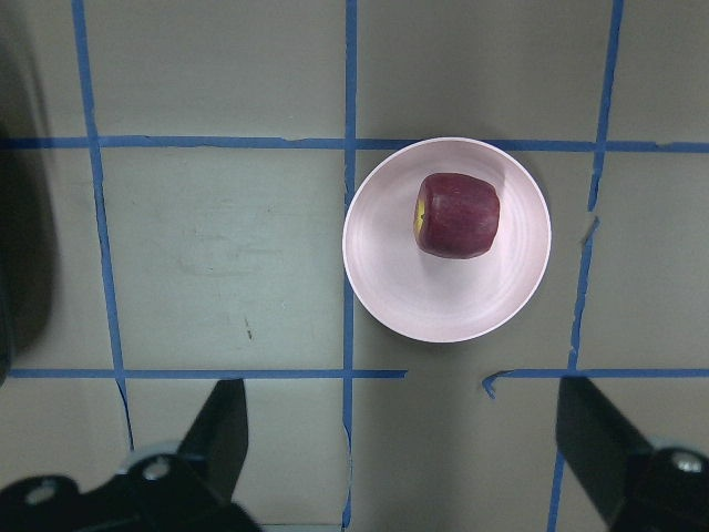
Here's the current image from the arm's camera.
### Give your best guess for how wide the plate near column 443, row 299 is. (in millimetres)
About 198mm.

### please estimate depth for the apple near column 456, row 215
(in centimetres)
I'd estimate 43.0cm.

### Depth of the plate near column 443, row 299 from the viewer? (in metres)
Approximately 0.527m.

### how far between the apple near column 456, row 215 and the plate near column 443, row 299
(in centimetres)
It comes to 12.4cm.

